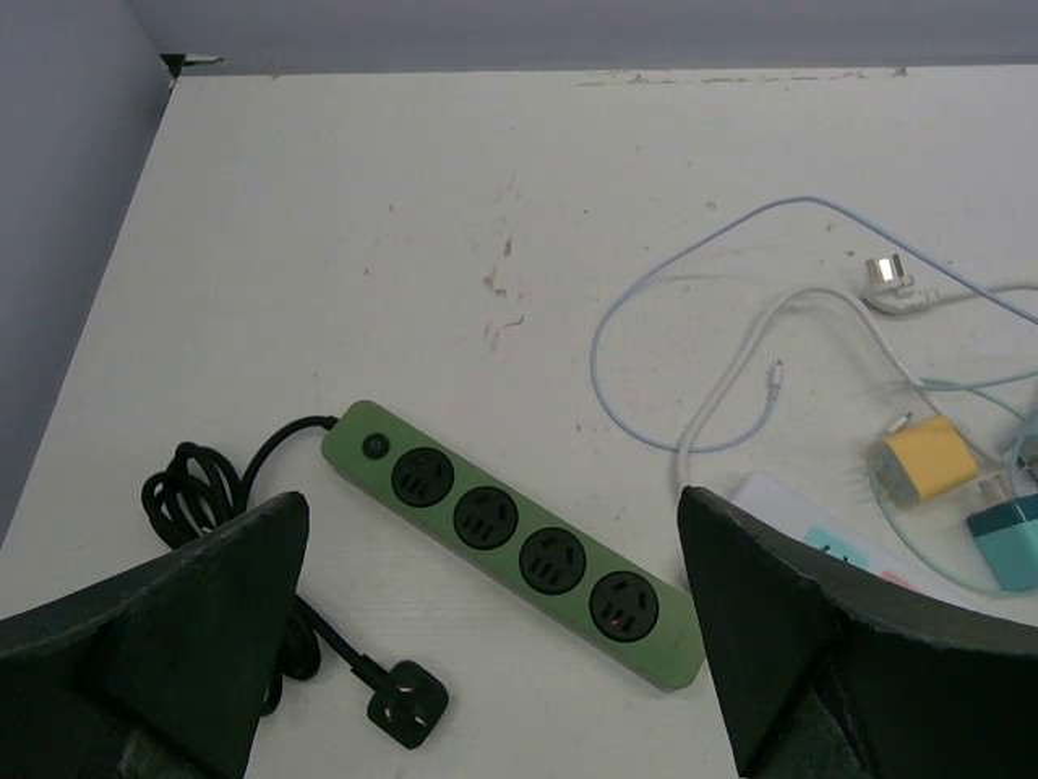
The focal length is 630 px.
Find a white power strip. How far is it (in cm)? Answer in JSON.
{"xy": [763, 495], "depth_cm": 35.6}
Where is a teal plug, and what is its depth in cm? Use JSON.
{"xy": [1003, 528], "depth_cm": 34.1}
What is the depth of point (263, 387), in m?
0.429
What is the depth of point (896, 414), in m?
0.410
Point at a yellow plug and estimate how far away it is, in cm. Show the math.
Position in the image: (920, 461)
Endpoints: (905, 428), (937, 496)
Size in pixels = √((937 − 905)² + (496 − 428)²) = 75 px
Physical size ≈ 4.2 cm
Depth = focal length × physical size ÷ size in pixels = 630 × 4.2 ÷ 75 = 35.3 cm
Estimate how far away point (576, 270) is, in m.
0.465
